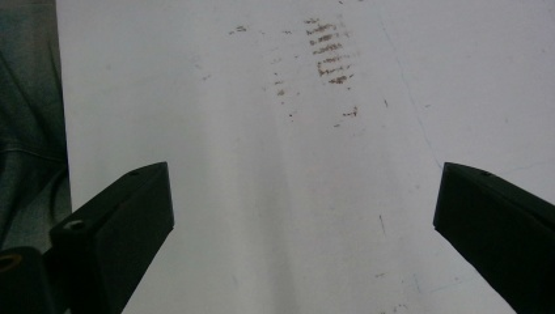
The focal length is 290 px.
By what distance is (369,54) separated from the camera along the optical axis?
0.876 feet

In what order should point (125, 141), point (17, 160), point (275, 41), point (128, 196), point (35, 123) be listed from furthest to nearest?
point (35, 123), point (17, 160), point (275, 41), point (125, 141), point (128, 196)

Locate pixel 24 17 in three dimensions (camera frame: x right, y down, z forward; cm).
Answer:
(-33.4, -18.4, 37.5)

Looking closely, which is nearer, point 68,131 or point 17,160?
point 68,131

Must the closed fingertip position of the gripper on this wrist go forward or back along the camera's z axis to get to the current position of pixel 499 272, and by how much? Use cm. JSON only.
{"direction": "back", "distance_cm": 3.8}

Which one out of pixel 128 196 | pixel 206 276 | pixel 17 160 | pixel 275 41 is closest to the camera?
pixel 128 196

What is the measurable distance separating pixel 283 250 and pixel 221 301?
59 millimetres

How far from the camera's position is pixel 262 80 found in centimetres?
25.4

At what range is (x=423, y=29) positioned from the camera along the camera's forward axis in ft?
0.909

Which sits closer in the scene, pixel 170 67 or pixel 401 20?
pixel 170 67

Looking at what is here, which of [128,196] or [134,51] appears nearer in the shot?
[128,196]

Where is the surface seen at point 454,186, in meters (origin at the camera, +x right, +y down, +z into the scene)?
(0.055, 0.009, 0.087)

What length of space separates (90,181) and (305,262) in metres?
0.182

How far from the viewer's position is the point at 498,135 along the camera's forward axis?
10.05 inches

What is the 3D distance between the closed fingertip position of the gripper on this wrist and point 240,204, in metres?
0.126

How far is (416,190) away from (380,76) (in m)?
0.107

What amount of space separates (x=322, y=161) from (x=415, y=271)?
0.372 feet

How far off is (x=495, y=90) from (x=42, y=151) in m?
0.510

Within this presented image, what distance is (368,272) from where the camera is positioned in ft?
0.726

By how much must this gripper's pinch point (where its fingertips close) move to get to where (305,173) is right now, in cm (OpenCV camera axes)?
(1.5, 0.7, 12.4)

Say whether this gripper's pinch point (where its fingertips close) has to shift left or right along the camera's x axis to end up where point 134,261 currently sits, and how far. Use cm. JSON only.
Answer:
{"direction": "left", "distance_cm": 4.6}

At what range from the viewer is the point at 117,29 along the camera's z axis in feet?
0.845

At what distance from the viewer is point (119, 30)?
257mm

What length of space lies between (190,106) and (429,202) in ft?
0.716

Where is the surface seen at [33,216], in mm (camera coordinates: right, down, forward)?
(-275, 68, 319)

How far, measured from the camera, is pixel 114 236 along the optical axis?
0.213 feet

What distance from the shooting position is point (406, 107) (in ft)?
0.841
